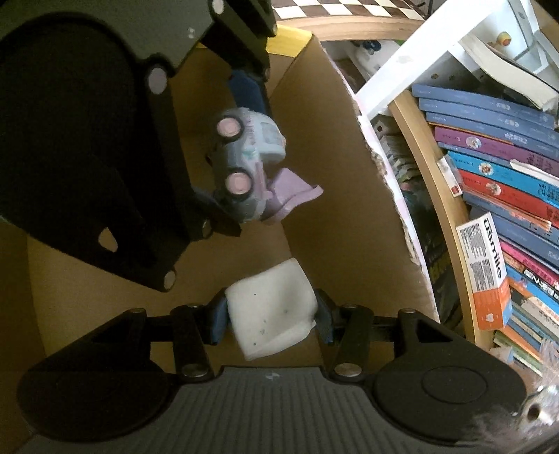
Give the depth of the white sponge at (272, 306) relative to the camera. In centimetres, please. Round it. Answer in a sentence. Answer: The scene depth at the white sponge at (272, 306) is 13 cm.
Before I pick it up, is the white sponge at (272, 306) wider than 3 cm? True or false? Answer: true
